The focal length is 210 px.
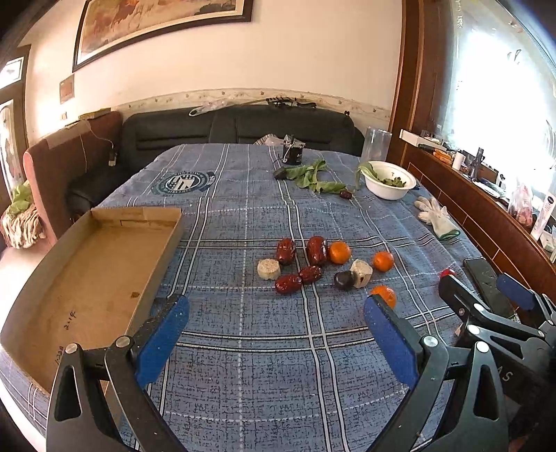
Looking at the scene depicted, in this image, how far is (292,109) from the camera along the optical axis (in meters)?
1.286

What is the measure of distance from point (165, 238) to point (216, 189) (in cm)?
18.6

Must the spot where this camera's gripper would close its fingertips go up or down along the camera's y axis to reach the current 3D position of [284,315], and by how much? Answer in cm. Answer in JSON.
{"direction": "down", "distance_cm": 5.5}

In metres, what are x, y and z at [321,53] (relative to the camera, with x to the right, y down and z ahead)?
(0.339, -1.344, 1.148)

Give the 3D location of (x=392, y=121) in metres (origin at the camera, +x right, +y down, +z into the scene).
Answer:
(0.820, -0.790, 1.193)

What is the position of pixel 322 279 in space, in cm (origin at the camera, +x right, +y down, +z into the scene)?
(5.9, 5.9, 26.7)

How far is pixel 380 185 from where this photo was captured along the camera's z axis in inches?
17.27

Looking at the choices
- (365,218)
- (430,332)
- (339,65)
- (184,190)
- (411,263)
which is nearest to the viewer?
(430,332)

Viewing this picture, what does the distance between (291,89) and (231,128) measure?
22.15 inches

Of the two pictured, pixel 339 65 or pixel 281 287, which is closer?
pixel 281 287

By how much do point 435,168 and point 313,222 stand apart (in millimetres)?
849

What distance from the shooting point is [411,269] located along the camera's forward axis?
0.284 meters

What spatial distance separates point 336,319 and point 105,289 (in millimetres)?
283

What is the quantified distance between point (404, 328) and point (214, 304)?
19.7cm

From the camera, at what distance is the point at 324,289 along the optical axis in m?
0.253

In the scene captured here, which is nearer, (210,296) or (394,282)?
(210,296)

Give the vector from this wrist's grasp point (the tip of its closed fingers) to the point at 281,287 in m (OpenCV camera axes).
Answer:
(0.006, 0.026, 0.106)

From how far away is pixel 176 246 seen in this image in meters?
0.281

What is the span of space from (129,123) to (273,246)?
1734mm

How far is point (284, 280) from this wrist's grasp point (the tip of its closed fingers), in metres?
0.112

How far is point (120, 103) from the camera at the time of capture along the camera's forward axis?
4.155 ft

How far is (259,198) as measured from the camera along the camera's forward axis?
1.371 feet

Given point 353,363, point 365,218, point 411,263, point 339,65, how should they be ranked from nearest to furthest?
point 353,363 → point 411,263 → point 365,218 → point 339,65

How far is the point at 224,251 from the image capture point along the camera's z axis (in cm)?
29.2

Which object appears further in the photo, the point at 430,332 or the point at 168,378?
the point at 430,332

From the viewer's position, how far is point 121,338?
6.2 centimetres

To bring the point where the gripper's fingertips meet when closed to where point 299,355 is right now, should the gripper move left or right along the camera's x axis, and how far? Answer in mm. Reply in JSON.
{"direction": "right", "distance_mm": 22}
